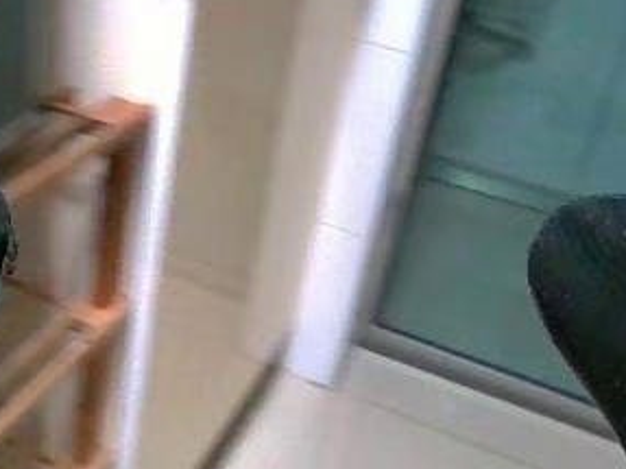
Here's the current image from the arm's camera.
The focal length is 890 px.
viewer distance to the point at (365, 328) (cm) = 138.6
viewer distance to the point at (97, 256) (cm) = 70.2
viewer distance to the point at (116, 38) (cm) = 62.9
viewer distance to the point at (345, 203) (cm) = 121.4
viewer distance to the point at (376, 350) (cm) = 140.1
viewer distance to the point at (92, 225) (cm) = 69.3
